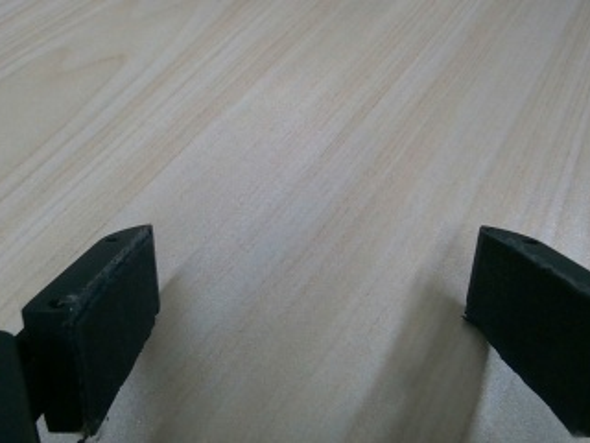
**Report the depth difference of point column 391, row 89 with respect to point column 378, row 259.
A. 4.7 centimeters
B. 7.3 centimeters
C. 3.1 centimeters**
C

**which one closer to camera, point column 235, row 227 or point column 94, row 407?
A. point column 235, row 227
B. point column 94, row 407**
B

**what is distance of point column 150, row 215 to the camera
A. 11.6 centimeters
B. 17.9 centimeters**
A

**Point column 198, row 191 is how far from the camera?
A. 20.4 centimeters
B. 34.6 centimeters
C. 12.0 centimeters**
C

**How much distance separates the camera from point column 227, row 331?
A. 10.1 centimeters
B. 14.7 centimeters
C. 21.3 centimeters**
A

**I need the actual distance from point column 150, row 215 to point column 94, row 407, not the on-screen one.
A. 6.4 centimeters
B. 4.2 centimeters**
A

